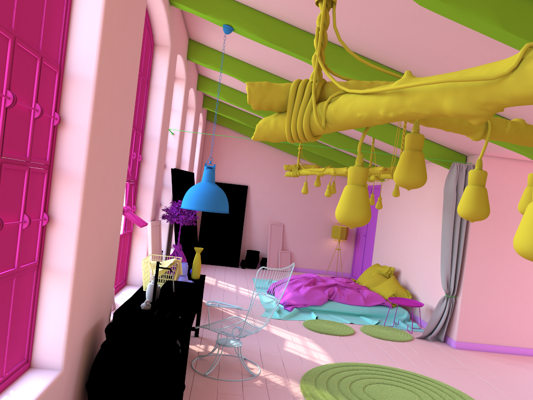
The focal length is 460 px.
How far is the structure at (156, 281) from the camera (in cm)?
427.1
